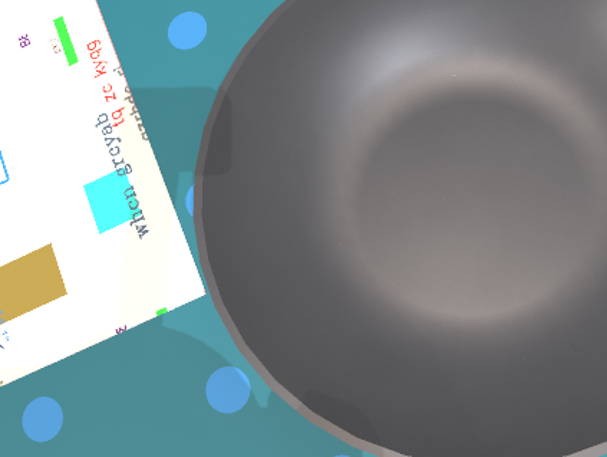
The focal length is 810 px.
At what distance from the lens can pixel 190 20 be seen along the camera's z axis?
1.086 feet

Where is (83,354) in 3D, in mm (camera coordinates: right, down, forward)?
(-83, 47, 301)

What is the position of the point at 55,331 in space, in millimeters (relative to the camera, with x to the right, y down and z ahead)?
(-95, 39, 306)

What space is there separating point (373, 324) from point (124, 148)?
123 mm

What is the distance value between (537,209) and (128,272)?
151mm

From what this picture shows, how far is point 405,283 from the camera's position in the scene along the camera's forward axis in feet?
0.92

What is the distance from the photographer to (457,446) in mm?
242

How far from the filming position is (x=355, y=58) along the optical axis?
11.72 inches

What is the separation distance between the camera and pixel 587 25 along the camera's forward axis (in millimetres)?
281

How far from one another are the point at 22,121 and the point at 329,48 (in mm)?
132

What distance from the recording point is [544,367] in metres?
0.26

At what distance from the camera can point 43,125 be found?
0.33 metres

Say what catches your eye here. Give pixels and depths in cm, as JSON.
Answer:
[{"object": "bowl", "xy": [482, 197], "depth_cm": 28.4}]

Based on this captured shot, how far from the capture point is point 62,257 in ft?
1.03
